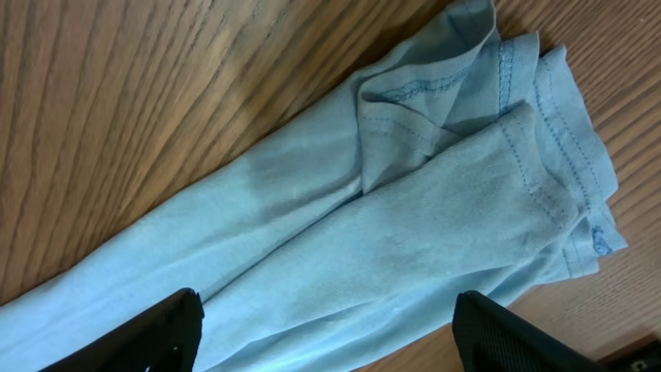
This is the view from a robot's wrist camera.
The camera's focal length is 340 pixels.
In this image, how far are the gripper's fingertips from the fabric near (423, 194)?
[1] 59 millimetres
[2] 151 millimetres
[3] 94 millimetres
3
